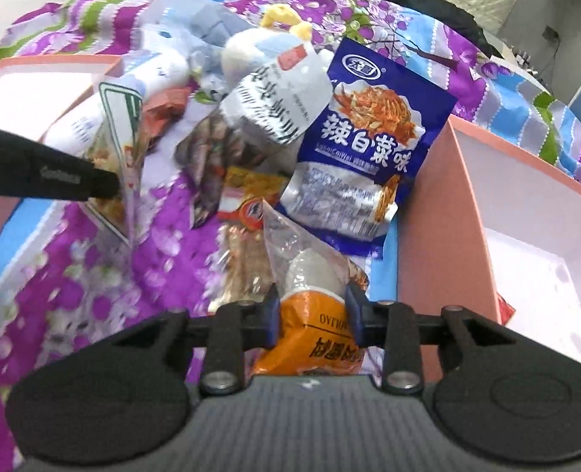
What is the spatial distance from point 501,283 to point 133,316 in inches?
14.58

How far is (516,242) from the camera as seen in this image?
1.125 feet

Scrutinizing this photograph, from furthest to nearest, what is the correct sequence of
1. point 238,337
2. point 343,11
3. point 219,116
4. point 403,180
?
point 343,11 → point 403,180 → point 219,116 → point 238,337

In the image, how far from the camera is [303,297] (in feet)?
0.402

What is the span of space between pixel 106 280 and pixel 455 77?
604mm

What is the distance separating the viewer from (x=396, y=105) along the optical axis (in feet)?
0.801

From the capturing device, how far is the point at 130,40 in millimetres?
434

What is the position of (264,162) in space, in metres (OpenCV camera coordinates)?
(-0.023, -0.063, 0.264)

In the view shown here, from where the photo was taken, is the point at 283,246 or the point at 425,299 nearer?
the point at 283,246

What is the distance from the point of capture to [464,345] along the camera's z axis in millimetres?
65

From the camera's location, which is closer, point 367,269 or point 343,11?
point 367,269

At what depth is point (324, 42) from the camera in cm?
42.2

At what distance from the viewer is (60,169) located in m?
0.107

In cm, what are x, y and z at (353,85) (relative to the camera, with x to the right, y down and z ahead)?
(5.1, -12.6, 23.6)

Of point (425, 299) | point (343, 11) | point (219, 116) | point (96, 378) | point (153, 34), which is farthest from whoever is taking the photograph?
point (343, 11)

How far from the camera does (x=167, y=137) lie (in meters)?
0.329

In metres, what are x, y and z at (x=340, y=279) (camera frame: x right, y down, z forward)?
(0.022, 0.019, 0.136)

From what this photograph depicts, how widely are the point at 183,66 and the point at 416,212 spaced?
1.099 ft

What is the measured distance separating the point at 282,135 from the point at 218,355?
203 millimetres

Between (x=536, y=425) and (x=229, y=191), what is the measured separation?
26.5cm

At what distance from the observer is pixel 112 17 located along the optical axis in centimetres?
42.1

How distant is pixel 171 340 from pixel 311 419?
0.043 metres

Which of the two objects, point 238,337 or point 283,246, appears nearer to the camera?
point 238,337
